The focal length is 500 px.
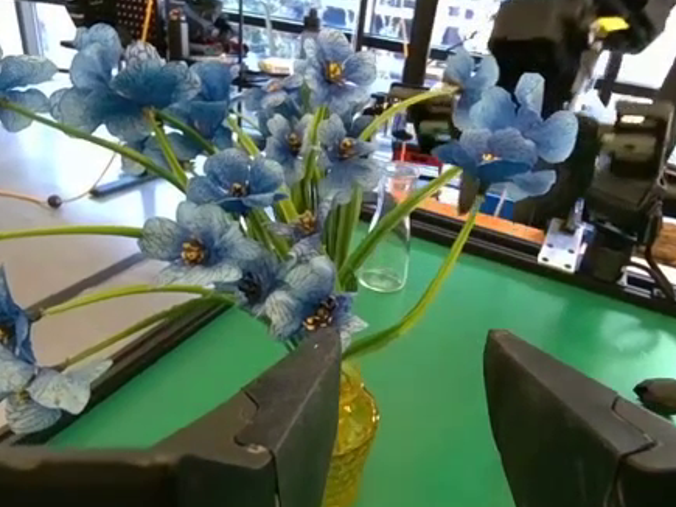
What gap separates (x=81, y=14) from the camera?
2.336 m

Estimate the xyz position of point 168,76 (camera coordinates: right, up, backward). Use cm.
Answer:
(-5.4, 5.6, -16.5)

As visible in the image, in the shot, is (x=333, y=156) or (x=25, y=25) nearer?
(x=333, y=156)

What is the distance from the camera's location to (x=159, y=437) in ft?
1.232

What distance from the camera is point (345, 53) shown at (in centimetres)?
20.3

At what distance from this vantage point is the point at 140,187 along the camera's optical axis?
9.914 ft

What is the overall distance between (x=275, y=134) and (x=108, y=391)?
310 millimetres

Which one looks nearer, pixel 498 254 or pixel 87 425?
pixel 87 425

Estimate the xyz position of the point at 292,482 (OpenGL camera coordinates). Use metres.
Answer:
(-0.006, -0.030, -0.066)

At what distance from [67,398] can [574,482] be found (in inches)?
4.51

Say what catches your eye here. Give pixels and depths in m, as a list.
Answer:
- vase (351,434): 0.302 m

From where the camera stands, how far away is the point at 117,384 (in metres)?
0.413

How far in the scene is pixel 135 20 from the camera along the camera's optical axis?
7.356ft

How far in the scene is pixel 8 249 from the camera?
7.328 ft

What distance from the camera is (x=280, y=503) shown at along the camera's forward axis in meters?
0.061

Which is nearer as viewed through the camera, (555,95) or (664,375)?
(555,95)

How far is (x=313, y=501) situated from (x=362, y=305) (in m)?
0.489

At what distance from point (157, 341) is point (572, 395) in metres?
0.431
